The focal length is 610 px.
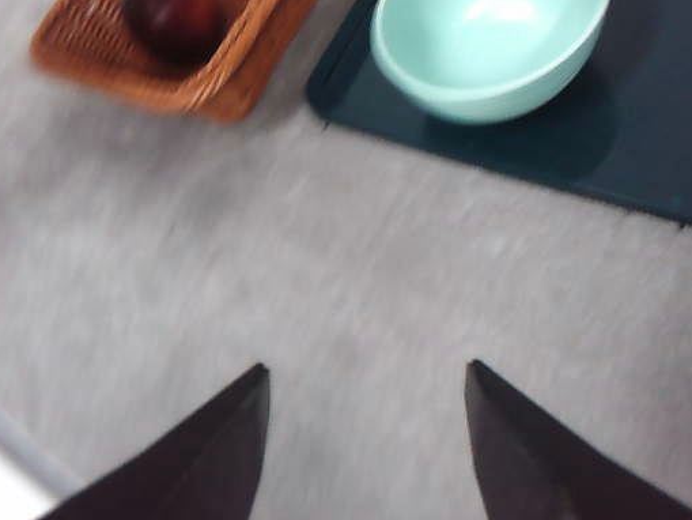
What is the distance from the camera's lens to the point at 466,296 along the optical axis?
0.314 metres

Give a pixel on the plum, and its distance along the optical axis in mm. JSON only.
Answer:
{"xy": [173, 14], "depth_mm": 411}

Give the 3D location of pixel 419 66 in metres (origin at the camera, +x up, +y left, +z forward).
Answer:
(0.112, -0.042, 0.347)

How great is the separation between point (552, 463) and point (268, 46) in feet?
1.241

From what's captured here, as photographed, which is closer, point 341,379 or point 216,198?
point 341,379

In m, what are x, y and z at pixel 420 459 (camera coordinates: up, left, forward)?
(-0.093, -0.035, 0.292)

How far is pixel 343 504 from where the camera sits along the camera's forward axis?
297mm

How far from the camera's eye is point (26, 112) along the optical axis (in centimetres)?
52.6

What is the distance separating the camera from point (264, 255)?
37.3 cm

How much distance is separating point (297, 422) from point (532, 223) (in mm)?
160

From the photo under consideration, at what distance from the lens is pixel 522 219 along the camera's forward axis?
319 mm

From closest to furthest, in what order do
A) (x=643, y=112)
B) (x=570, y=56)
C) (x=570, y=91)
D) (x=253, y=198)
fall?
(x=570, y=56) < (x=643, y=112) < (x=570, y=91) < (x=253, y=198)

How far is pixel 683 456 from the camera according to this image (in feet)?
0.827

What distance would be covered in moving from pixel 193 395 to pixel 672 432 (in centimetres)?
24.2

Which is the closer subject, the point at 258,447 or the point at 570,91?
the point at 258,447

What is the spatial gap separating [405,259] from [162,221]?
17.8 cm

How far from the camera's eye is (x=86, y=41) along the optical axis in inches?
18.57

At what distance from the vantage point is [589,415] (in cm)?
27.1
